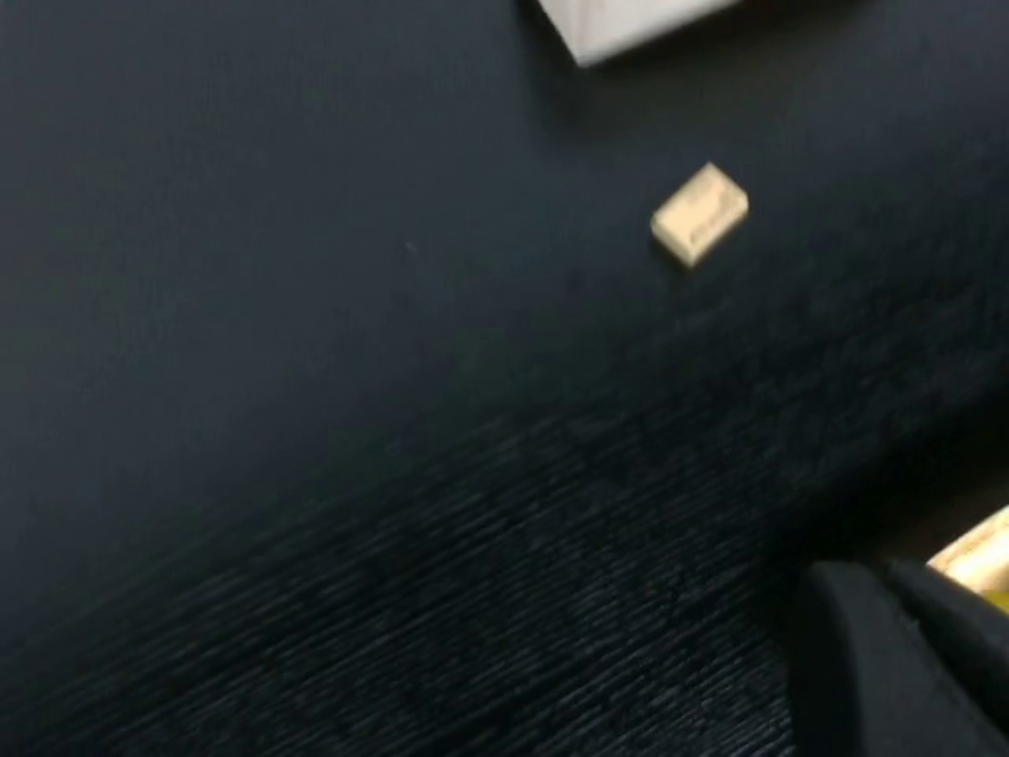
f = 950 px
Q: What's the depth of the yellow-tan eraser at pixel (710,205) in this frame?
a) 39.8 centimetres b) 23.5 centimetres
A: a)
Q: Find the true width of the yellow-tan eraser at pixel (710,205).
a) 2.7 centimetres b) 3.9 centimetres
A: a)
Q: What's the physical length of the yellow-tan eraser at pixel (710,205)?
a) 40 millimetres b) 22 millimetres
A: a)
